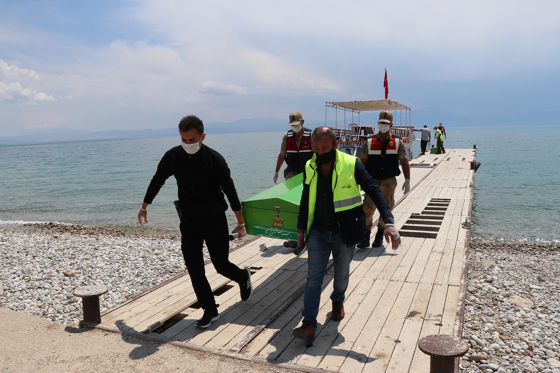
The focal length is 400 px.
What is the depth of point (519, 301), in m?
5.922
